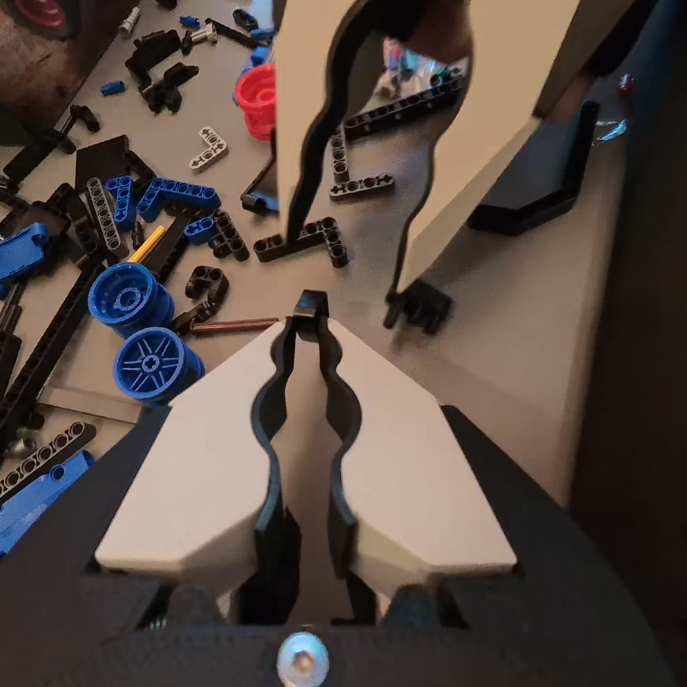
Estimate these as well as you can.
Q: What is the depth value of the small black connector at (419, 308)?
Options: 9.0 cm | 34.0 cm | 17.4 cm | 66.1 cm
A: 17.4 cm
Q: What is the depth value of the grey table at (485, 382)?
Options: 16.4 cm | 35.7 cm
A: 16.4 cm
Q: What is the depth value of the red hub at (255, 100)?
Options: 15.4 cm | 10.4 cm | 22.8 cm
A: 22.8 cm
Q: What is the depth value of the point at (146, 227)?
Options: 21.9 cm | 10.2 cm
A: 21.9 cm
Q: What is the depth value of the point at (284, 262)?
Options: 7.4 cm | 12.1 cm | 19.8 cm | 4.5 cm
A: 19.8 cm
